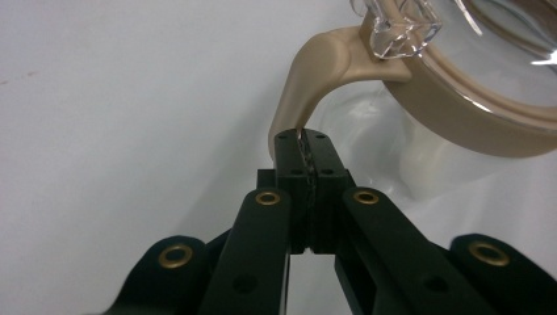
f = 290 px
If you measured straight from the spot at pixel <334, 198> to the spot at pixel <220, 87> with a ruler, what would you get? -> 119 mm
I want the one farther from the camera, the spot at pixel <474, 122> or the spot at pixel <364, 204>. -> the spot at pixel <474, 122>
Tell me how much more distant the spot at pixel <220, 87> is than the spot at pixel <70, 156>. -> 28 mm
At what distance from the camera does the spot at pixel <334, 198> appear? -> 83 mm
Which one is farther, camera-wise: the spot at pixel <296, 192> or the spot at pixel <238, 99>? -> the spot at pixel <238, 99>
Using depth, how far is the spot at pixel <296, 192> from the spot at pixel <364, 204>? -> 20 mm
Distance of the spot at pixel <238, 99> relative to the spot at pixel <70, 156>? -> 95 mm
